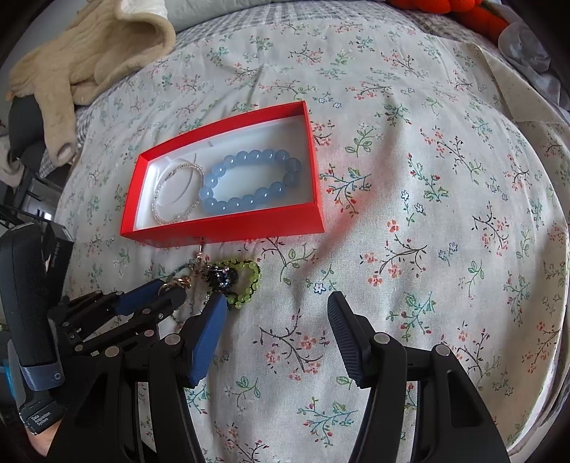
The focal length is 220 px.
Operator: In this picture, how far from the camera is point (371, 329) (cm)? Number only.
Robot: 8.1
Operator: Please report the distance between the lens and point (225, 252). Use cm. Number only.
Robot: 19.7
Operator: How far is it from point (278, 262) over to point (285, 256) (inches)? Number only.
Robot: 0.3
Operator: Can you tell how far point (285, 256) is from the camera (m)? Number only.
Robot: 0.179
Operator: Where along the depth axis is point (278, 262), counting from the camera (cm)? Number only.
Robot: 17.9
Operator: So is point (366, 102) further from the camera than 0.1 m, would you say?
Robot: Yes.
